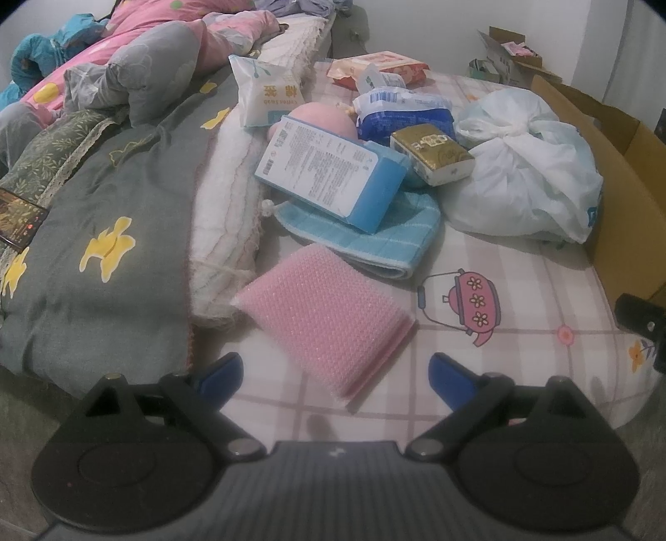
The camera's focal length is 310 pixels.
the blue wipes pack at (403, 112) camera distance	33 cm
camera depth of the tilted blue-and-white box at (328, 175)	28 cm
camera proximity the folded blue towel at (391, 246) vs the folded pink cloth at (328, 316)	The folded pink cloth
